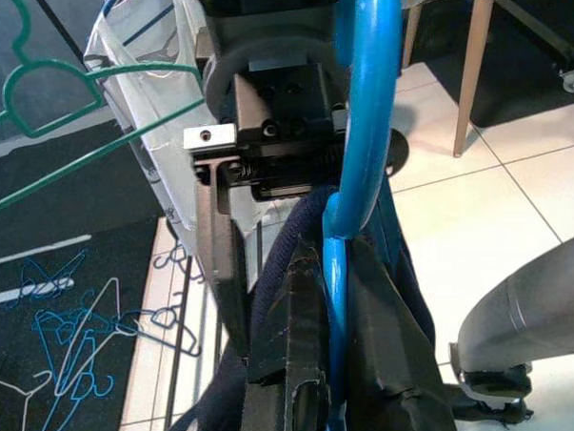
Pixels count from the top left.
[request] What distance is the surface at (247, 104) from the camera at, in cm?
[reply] 14.5 centimeters
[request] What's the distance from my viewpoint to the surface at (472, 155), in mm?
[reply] 1141 millimeters
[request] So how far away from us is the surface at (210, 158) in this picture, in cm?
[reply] 15.0 centimeters
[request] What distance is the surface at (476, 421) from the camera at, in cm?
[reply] 75.6 centimeters
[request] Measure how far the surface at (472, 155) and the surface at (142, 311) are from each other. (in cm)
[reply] 107.5 centimeters
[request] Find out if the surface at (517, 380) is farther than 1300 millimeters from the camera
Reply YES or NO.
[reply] NO
